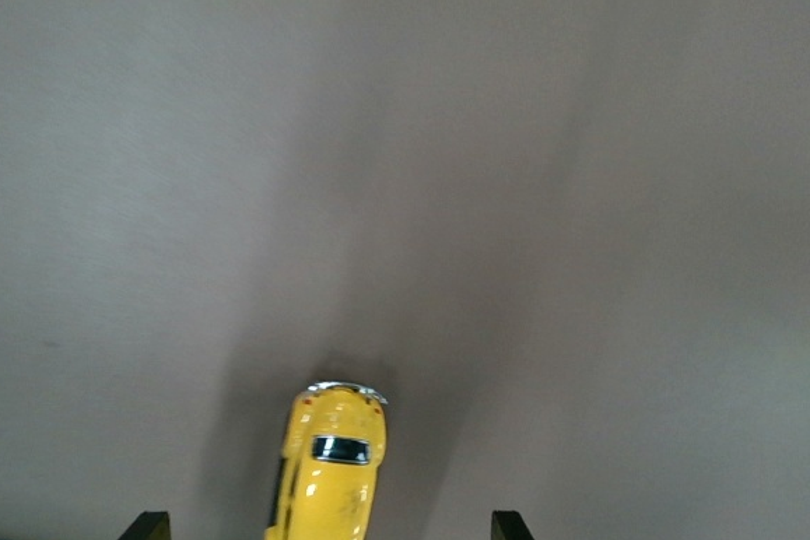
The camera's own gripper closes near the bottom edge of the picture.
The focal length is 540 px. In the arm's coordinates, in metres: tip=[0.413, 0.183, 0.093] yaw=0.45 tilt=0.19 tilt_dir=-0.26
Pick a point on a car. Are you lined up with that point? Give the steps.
Car: at (336, 435)
Where the gripper would land: (319, 436)
Gap right in the picture ≈ 0.007 m
Gap up in the picture ≈ 0.000 m
Picture right, in the arm's axes = (cos(yaw), sin(yaw)) = (cos(0.45), sin(0.45)) = (0.900, 0.435)
Picture up, in the arm's axes = (-sin(yaw), cos(yaw)) = (-0.435, 0.900)
Move = gap right × picture right + gap up × picture up = 0.007 × (0.900, 0.435) + 0.000 × (-0.435, 0.900) = (0.006, 0.003) m
Goal = tip + move = (0.413, 0.183) + (0.006, 0.003) = (0.419, 0.186) m
Distance to move = √(0.006² + 0.003²) = 0.007 m
Lined up (within 0.02 m)? 0.007 < 0.02, so yes
